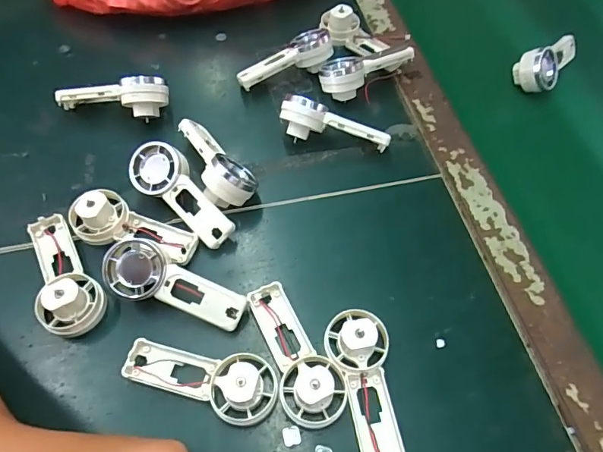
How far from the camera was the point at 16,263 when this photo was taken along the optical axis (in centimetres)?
31.6

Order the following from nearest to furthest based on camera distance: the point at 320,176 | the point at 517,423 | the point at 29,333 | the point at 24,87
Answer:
the point at 517,423 < the point at 29,333 < the point at 320,176 < the point at 24,87

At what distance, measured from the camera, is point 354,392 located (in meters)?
0.27

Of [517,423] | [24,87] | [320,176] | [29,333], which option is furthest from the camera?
[24,87]

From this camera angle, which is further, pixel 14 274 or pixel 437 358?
pixel 14 274

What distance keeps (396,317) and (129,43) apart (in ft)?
1.29

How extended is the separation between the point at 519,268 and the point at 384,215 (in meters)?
0.10

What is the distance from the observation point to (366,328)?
261 mm

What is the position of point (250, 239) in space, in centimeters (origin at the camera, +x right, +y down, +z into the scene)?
(-3.8, 1.0, 32.9)

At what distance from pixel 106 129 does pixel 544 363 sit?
380mm

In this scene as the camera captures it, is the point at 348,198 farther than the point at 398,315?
Yes

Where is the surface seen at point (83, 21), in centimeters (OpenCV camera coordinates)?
(-23.1, -21.6, 46.1)

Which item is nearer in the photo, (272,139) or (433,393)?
(433,393)

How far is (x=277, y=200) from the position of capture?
1.137 feet

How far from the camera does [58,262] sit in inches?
12.26

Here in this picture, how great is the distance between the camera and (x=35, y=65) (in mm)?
410

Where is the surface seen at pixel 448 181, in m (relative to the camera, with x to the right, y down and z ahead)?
(0.120, -0.036, 0.358)

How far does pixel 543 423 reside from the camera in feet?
0.87

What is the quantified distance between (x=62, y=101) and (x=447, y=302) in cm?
35.0

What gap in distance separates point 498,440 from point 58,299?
0.28 m

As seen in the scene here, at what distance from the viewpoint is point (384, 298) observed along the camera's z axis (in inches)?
11.99

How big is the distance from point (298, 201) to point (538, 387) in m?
0.21

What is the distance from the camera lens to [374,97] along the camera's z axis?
406 mm
